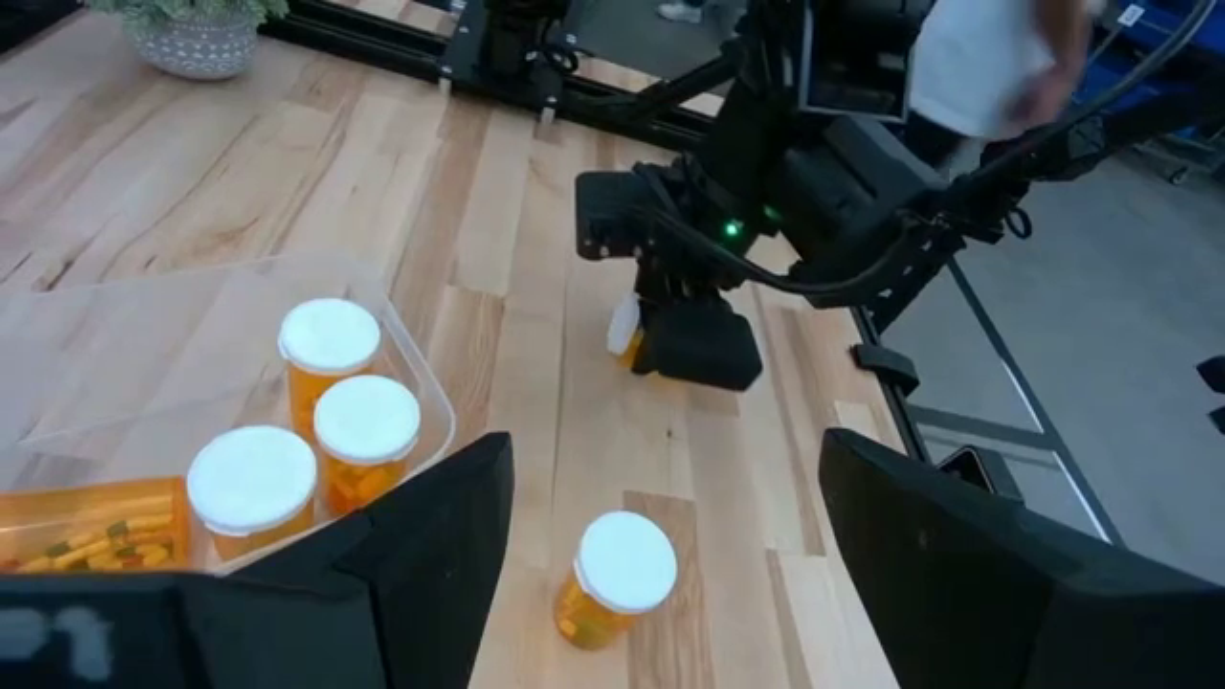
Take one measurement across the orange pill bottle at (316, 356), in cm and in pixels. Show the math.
Actual span ≈ 5.4 cm
Edge pixels: (289, 393), (356, 305)
Span in the image = √((356 − 289)² + (393 − 305)²) = 111 px
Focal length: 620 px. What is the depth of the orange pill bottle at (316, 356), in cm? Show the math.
Depth = focal length × actual span ÷ span in the image = 620 × 5.4 ÷ 111 = 30.2 cm
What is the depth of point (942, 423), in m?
2.032
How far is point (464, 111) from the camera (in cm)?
62.1
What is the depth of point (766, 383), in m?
0.485
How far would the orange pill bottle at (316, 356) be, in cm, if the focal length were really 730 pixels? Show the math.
Depth = focal length × actual span ÷ span in the image = 730 × 5.4 ÷ 111 = 35.5 cm
